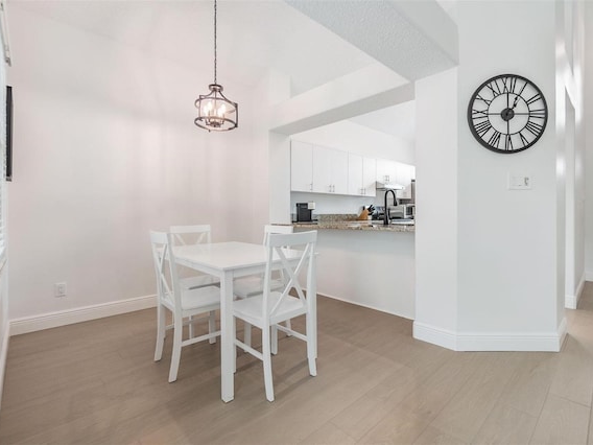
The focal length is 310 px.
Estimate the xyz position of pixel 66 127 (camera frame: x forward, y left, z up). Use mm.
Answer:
(2997, 2147, 885)

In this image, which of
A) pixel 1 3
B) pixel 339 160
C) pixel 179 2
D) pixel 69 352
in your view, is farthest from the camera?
pixel 339 160

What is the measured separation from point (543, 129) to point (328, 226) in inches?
80.5

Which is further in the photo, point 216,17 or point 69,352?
point 216,17

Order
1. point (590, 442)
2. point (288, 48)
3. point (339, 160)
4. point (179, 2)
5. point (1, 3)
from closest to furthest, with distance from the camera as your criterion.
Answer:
1. point (590, 442)
2. point (1, 3)
3. point (179, 2)
4. point (288, 48)
5. point (339, 160)

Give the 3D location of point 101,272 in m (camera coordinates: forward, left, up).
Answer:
(3.24, 1.97, -0.50)

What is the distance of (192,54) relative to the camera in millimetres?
3597

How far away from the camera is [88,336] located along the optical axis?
2729 mm

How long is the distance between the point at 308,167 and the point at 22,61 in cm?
317

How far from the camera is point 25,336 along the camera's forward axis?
2.76m

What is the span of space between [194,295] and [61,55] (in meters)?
2.62

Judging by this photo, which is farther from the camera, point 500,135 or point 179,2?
point 179,2

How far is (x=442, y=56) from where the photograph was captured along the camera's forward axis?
2171 millimetres

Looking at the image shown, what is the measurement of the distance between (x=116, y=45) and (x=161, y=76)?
47 centimetres

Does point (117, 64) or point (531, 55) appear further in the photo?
point (117, 64)

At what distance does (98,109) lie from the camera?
3.16m

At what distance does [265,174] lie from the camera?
13.4 ft

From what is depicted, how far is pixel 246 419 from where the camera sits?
1.61m

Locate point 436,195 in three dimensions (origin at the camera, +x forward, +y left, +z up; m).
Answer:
(2.40, -1.12, 0.21)

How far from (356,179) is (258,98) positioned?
2194 millimetres

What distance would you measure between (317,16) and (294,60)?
93.4 inches

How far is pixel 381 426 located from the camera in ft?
4.96

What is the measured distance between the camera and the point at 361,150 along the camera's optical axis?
225 inches
